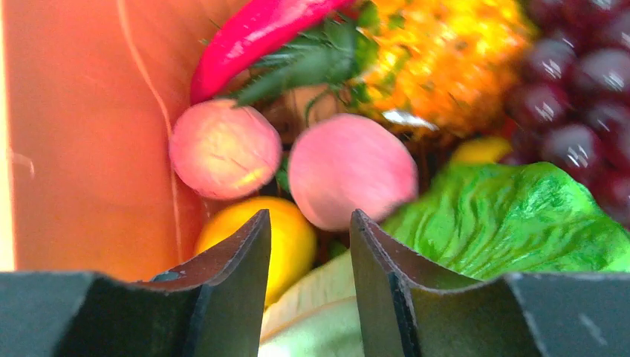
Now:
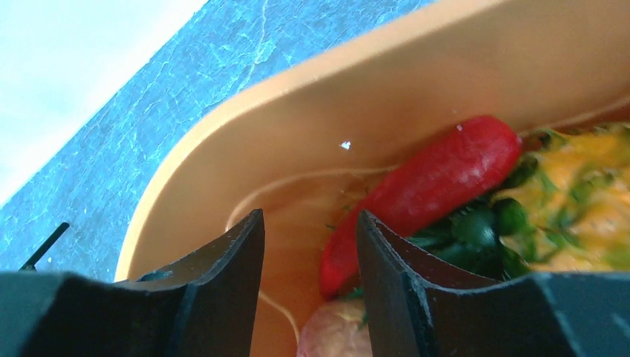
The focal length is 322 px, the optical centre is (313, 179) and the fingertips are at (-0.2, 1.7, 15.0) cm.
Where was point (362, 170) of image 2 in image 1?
out of view
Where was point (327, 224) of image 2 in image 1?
[211, 21]
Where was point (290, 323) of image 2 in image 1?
[163, 114]
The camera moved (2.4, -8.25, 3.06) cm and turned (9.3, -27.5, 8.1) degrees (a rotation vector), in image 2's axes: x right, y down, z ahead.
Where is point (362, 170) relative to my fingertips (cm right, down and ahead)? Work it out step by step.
Match in image 1: out of view, so can't triangulate
Depth by eye: about 16.5 cm
Right of the camera = (x - centre x) * depth / focal length = (362 - 313) * 16.5 / 322 = 2.5 cm
Down from the camera = (y - centre y) * depth / focal length = (170 - 179) * 16.5 / 322 = -0.5 cm
Offset = (right, down, depth) - fingertips = (2.5, -0.5, 16.5) - (-0.2, 1.7, 15.0) = (2.7, -2.2, 1.5) cm
Would closing now pinch that exact spot? no
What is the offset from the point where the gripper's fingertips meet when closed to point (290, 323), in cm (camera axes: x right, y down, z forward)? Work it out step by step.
Match in image 1: (163, 114)
Lens distortion: small
With the camera's turn undone = (163, 114) rotated by (-9.3, 27.5, -8.1) degrees = (325, 180)
Shift in y = 180 - 323 = -143 px
Pixels from centre = 180 - 179 = 1 px
Depth = (focal length * move down - pixels from centre * move ahead) / shift = (322 * (-8.25) - 1 * 3.06) / (-143) = (-2656.5 - 3.06) / (-143) = -2659.56 / (-143) = 18.6 cm
Right of the camera = (x - centre x) * depth / focal length = (290 - 313) * 18.6 / 322 = -1.3 cm
Down from the camera = (y - centre y) * depth / focal length = (323 - 179) * 18.6 / 322 = 8.3 cm
Offset = (right, down, depth) - fingertips = (-1.3, 8.3, 18.6) - (-0.2, 1.7, 15.0) = (-1.1, 6.6, 3.6) cm
Would closing now pinch that exact spot? no
